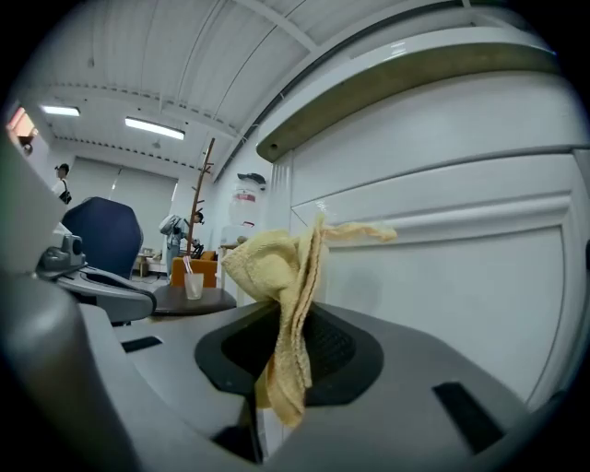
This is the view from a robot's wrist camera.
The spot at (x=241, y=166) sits 201.7 centimeters from the camera.
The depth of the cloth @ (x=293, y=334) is 9.2 centimeters.
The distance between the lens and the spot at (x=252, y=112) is 181.3 centimeters.
